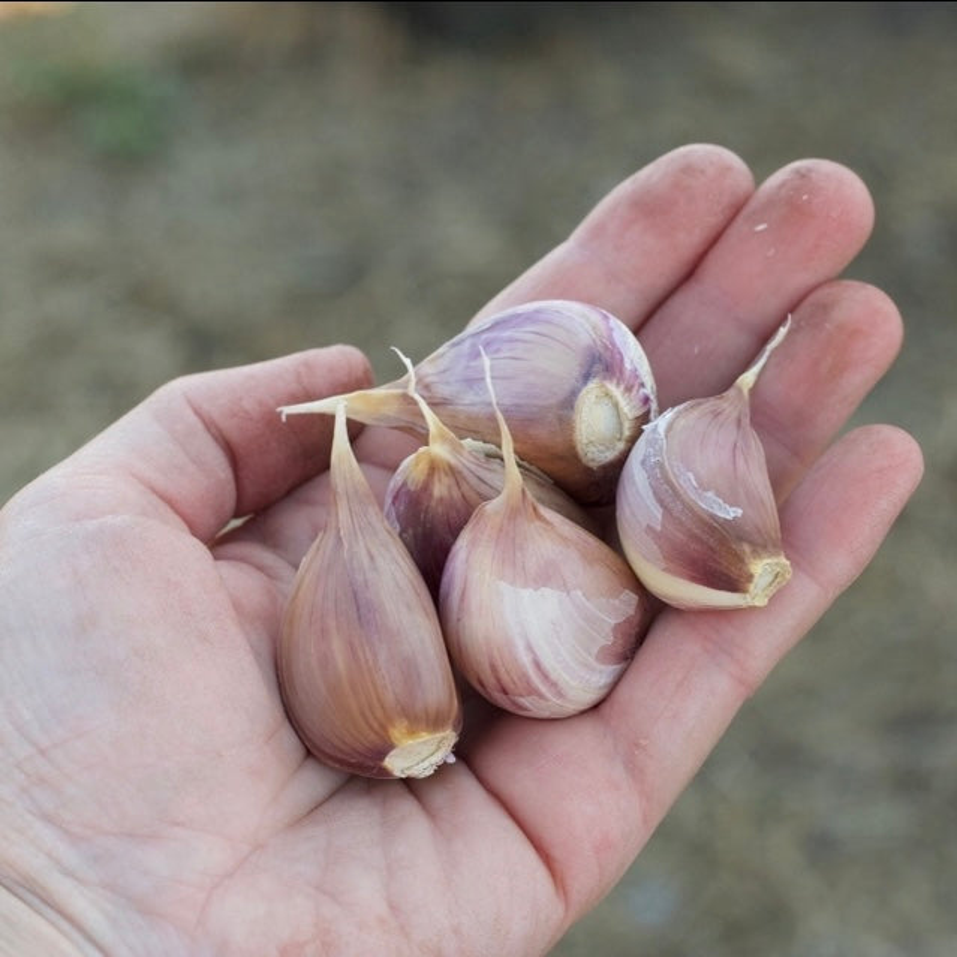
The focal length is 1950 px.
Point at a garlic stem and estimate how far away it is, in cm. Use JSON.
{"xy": [763, 358], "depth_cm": 28.6}
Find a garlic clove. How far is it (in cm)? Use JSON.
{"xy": [535, 387], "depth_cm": 28.6}
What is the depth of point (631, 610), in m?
0.280
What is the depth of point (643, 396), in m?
0.290
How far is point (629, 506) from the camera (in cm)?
27.8
